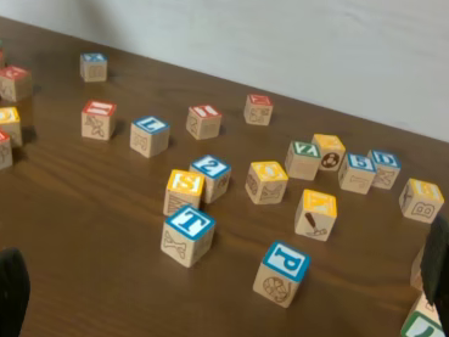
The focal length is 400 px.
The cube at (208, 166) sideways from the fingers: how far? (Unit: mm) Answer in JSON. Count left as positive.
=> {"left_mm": 15}
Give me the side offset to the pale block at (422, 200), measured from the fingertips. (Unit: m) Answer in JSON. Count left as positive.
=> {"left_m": -0.203}
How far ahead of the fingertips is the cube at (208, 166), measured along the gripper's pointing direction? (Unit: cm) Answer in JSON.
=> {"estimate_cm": 25.6}
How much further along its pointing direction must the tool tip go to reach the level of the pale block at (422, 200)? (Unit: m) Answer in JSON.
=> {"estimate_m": 0.270}
